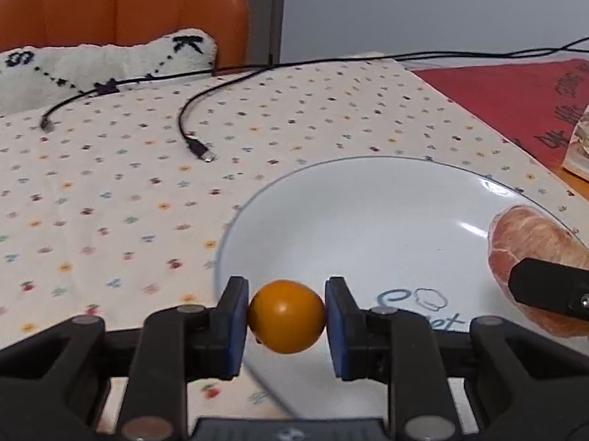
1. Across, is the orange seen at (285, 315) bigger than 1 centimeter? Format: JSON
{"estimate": true}
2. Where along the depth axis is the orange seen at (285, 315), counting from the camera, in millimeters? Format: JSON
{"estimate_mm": 134}
